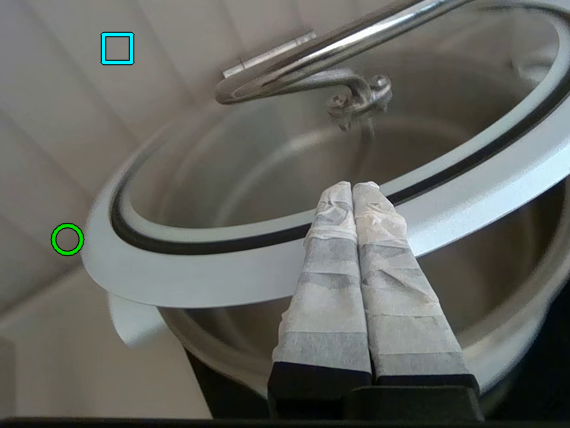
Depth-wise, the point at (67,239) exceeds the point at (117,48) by 99 mm.
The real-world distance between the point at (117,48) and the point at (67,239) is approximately 225 mm.
